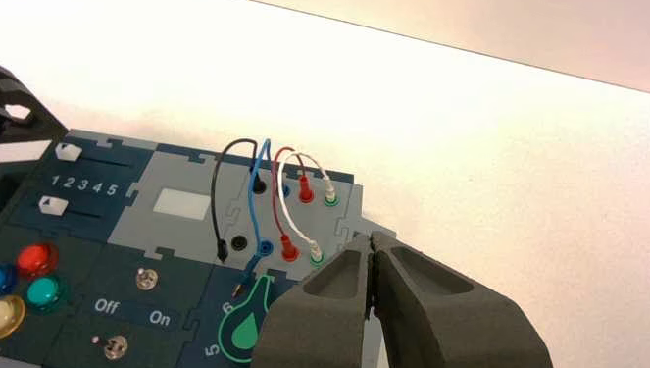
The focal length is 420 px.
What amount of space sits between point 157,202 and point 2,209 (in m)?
0.149

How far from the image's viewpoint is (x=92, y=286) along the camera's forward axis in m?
0.349

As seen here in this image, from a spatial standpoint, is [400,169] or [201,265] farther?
[400,169]

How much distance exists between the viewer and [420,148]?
508 mm

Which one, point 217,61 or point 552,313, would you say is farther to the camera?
point 217,61

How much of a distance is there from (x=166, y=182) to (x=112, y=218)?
0.055 metres

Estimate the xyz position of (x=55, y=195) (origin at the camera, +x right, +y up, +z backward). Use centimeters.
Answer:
(-24.9, -1.1, -39.5)

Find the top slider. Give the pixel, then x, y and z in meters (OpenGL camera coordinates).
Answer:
(68, 149), at (-0.247, 0.033, -0.410)

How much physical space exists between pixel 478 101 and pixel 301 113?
23.5cm

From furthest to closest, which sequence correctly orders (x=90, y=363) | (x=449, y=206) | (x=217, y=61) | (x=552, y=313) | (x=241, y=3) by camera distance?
(x=241, y=3) > (x=217, y=61) > (x=449, y=206) > (x=552, y=313) > (x=90, y=363)

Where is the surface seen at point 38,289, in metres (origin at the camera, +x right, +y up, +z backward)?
(-0.228, -0.084, -0.341)

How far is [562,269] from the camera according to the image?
42.2 centimetres

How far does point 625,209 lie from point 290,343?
514 millimetres

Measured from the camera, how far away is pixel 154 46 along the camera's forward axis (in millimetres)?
625

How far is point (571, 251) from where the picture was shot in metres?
0.431

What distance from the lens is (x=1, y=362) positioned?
325 millimetres

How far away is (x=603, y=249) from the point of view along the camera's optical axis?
43.0 centimetres

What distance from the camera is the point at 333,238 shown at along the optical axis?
0.360 meters
